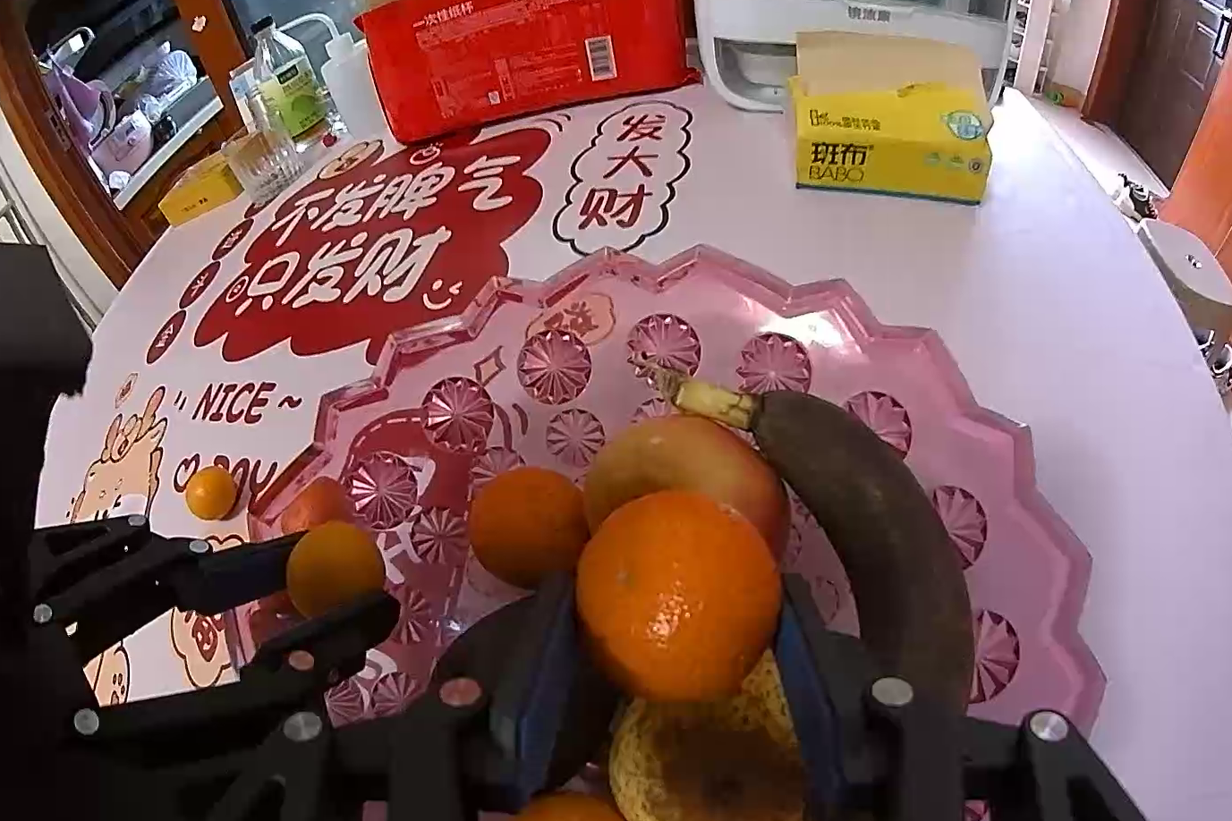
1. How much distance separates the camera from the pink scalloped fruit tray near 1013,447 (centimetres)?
14.5
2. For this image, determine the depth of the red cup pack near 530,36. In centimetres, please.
35.1
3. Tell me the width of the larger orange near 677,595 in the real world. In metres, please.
0.040
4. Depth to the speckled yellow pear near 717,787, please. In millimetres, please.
113
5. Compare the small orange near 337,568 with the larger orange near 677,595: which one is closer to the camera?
larger orange
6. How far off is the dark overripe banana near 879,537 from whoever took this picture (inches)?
5.5
